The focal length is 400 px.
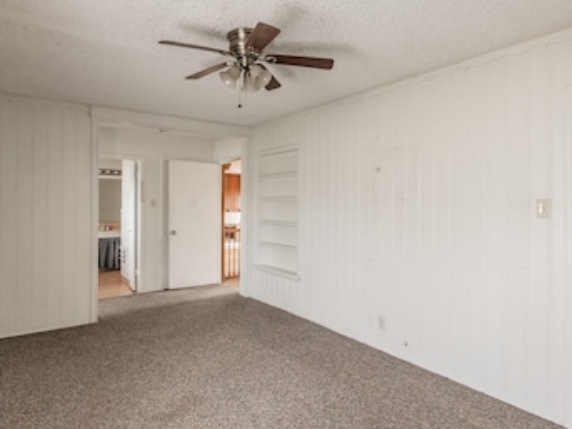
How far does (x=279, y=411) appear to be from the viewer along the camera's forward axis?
2.58m

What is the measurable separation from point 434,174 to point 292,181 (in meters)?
2.10

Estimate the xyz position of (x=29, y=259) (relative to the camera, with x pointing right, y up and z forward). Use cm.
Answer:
(-256, -44, 398)

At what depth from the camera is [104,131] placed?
5530 millimetres

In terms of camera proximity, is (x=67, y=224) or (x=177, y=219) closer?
(x=67, y=224)

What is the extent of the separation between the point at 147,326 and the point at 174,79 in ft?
8.33

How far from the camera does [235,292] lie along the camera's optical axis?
5.81m

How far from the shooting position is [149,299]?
5.37 metres

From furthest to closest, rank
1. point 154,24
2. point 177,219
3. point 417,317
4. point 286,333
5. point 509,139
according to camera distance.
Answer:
point 177,219 → point 286,333 → point 417,317 → point 509,139 → point 154,24

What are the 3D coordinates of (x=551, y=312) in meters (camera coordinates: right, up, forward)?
(1.63, -0.60, 2.54)

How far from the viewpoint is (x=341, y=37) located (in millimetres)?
2539

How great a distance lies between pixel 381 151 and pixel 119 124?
286 cm

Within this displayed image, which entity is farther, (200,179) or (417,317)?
(200,179)

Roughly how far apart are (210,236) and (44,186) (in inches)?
108

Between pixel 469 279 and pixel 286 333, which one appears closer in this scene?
pixel 469 279

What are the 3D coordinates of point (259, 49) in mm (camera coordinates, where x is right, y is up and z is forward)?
(-153, 937, 2243)

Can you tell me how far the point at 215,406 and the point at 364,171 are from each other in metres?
2.35

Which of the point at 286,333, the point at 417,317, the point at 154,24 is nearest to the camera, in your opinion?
the point at 154,24

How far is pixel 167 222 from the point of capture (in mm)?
5950

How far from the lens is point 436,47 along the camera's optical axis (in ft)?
8.90

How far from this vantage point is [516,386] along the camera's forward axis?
2712 mm

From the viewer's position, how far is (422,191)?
3.28 m

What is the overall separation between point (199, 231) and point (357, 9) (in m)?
4.62
